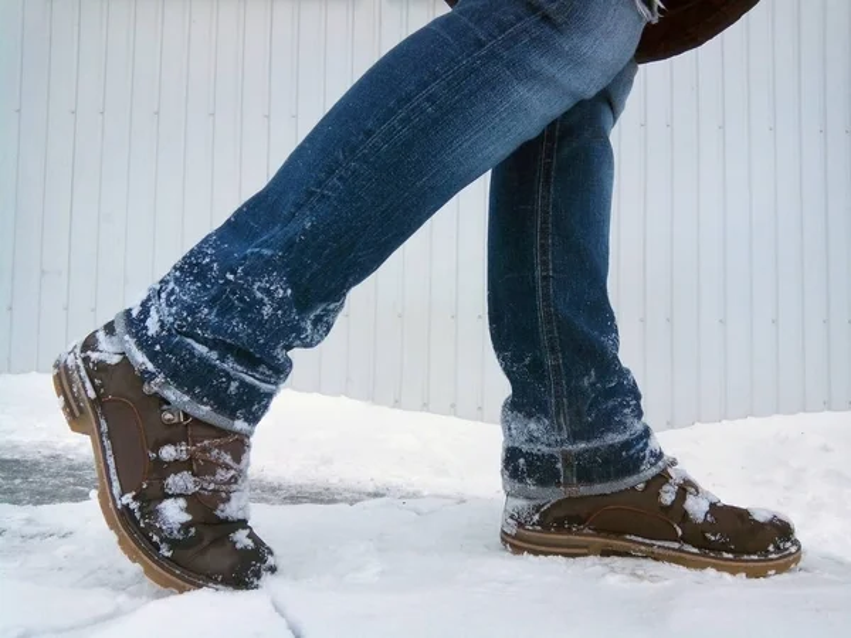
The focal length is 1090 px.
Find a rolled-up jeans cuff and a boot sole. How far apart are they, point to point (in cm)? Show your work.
Rolled-up jeans cuff: at (582, 467), depth: about 109.8 cm
Boot sole: at (646, 550), depth: about 108.2 cm
Offset across the image: about 10.1 cm
Depth offset = 109.8 - 108.2 = 1.6 cm
Straight-line distance = sqrt(offset across the image^2 + depth offset^2) = sqrt(10.1^2 + 1.6^2) = 10.2 cm
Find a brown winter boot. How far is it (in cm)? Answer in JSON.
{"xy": [655, 528], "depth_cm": 108.2}
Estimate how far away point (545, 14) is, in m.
0.899
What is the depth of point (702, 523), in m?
1.069
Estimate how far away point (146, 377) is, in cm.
90.7
